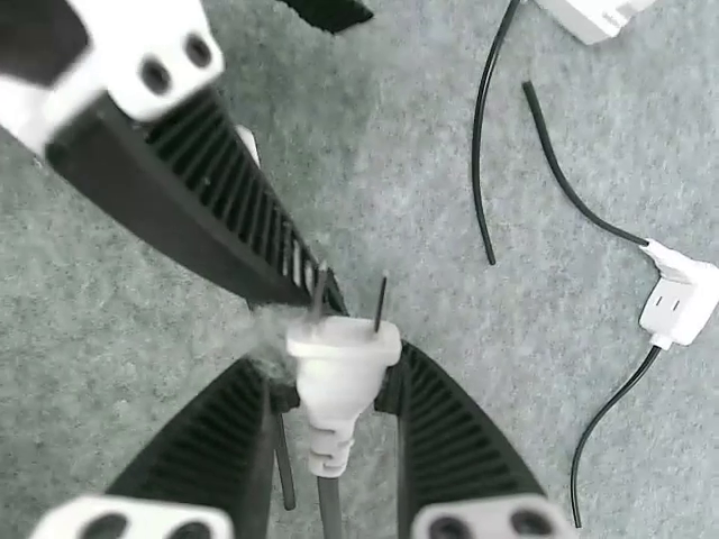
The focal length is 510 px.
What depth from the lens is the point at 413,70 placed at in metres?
0.23

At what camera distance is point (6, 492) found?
202 millimetres

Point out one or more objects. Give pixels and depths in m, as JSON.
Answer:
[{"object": "white two-prong plug", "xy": [333, 392], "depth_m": 0.114}]

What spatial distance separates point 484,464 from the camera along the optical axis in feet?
0.29

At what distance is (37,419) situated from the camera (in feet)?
0.66

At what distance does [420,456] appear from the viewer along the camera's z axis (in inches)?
3.59

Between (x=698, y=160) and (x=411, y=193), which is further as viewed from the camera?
(x=698, y=160)

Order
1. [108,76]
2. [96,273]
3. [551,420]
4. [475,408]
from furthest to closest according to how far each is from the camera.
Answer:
[551,420] → [96,273] → [475,408] → [108,76]

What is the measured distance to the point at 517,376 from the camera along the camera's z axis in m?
0.30

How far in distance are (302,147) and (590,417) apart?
0.25 metres

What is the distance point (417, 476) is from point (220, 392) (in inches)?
1.67

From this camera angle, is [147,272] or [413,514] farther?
[147,272]

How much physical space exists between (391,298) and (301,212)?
0.06 metres

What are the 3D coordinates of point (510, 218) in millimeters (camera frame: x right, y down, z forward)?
(75, -28, 270)

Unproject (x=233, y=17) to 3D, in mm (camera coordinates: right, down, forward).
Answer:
(-53, -99, 199)

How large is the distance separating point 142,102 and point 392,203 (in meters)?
0.17

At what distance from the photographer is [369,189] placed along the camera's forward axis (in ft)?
0.77

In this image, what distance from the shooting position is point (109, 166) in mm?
84
